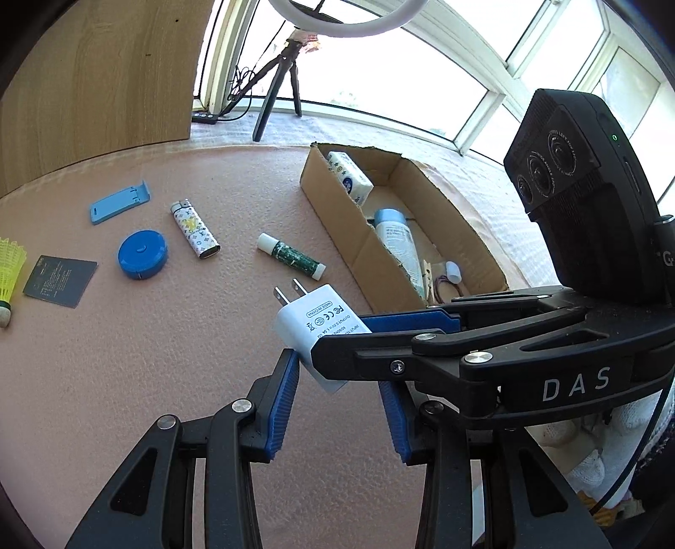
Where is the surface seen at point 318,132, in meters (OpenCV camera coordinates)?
(-0.042, -0.318, 0.464)

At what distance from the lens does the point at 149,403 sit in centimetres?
13.4

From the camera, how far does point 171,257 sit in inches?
8.00

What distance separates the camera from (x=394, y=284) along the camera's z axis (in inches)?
8.44

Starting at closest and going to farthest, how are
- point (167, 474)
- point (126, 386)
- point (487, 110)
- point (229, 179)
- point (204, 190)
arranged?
point (167, 474)
point (126, 386)
point (204, 190)
point (229, 179)
point (487, 110)

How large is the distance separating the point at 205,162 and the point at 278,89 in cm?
18.9

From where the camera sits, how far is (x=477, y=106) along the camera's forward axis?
0.715 meters

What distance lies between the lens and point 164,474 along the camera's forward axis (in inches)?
1.65

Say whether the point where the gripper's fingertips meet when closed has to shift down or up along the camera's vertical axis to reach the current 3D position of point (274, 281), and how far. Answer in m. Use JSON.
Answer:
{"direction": "up", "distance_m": 0.040}

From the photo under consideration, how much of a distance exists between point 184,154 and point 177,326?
10.44 inches

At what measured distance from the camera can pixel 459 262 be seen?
33.0cm

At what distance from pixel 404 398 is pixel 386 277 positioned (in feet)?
0.488

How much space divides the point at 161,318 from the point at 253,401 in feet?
0.479

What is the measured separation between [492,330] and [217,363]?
17.8 centimetres

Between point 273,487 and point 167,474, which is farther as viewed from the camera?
point 273,487

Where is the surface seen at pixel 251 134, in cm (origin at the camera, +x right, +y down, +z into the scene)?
(-15.3, -26.6, 37.6)

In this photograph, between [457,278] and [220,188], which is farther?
[457,278]

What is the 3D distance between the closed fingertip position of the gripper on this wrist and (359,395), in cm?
9.0

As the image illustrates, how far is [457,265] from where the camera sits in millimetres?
333

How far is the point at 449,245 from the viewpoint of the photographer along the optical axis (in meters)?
0.338

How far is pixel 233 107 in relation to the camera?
38.6 centimetres

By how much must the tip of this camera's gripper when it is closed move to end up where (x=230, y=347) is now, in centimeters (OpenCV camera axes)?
(-8.3, 1.1, 5.4)

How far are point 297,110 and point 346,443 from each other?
595mm

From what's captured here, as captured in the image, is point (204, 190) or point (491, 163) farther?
point (491, 163)

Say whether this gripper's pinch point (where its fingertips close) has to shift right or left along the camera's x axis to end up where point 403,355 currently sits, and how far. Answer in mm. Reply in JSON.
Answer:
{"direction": "right", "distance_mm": 21}

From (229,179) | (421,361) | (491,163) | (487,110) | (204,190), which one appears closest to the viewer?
(421,361)

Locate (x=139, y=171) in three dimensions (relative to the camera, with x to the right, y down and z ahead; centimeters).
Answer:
(-26.4, -15.4, 24.2)
